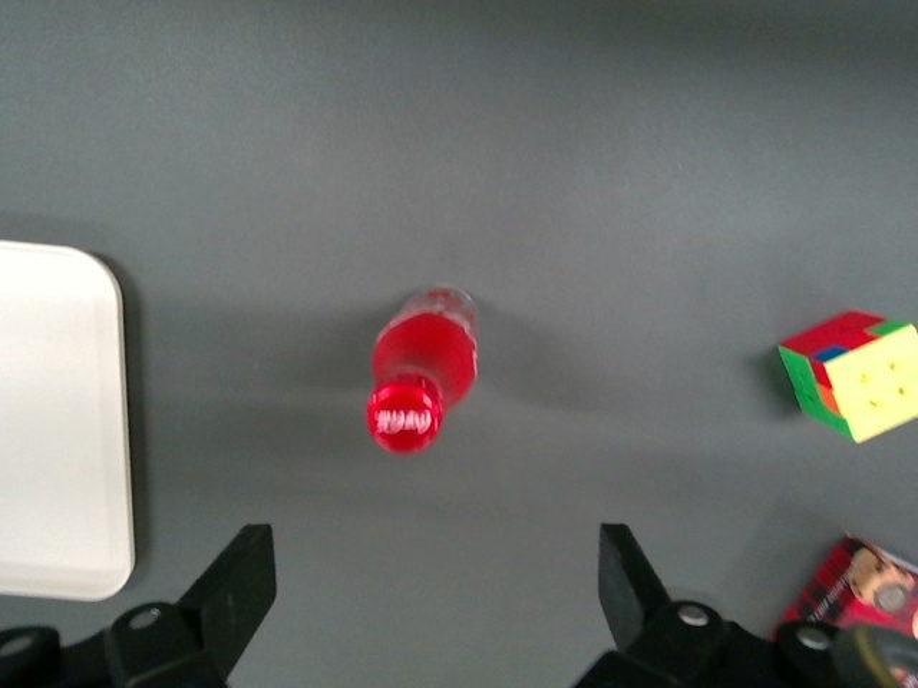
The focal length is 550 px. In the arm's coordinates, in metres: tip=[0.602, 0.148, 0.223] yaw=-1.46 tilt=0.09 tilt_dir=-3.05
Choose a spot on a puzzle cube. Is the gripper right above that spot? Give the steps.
Puzzle cube: pixel (851, 376)
Going straight down, the gripper lands at: (453, 349)
Gap right in the image ~ 0.243 m
Gap up in the image ~ -0.010 m
Image right, in the arm's axes = (cos(yaw), sin(yaw)) = (cos(-1.46), sin(-1.46)) = (0.111, -0.994)
Image up, in the arm's axes = (-sin(yaw), cos(yaw)) = (0.994, 0.111)
Move = gap right * image right + gap up * image up = 0.243 * (0.111, -0.994) + (-0.010) * (0.994, 0.111) = (0.017, -0.243) m
Goal = tip + move = (0.602, 0.148) + (0.017, -0.243) = (0.619, -0.095) m
Length of the move = sqrt(0.017**2 + (-0.243)**2) = 0.244 m
Lined up (within 0.02 m)? 0.244 >= 0.02, so no
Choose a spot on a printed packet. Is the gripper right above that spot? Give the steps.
Printed packet: pixel (857, 582)
Going straight down, the gripper lands at: (453, 349)
Gap right in the image ~ 0.285 m
Gap up in the image ~ -0.172 m
Image right, in the arm's axes = (cos(yaw), sin(yaw)) = (cos(-1.46), sin(-1.46)) = (0.111, -0.994)
Image up, in the arm's axes = (-sin(yaw), cos(yaw)) = (0.994, 0.111)
Move = gap right * image right + gap up * image up = 0.285 * (0.111, -0.994) + (-0.172) * (0.994, 0.111) = (-0.139, -0.302) m
Goal = tip + move = (0.602, 0.148) + (-0.139, -0.302) = (0.463, -0.154) m
Length of the move = sqrt((-0.139)**2 + (-0.302)**2) = 0.332 m
Lined up (within 0.02 m)? 0.332 >= 0.02, so no
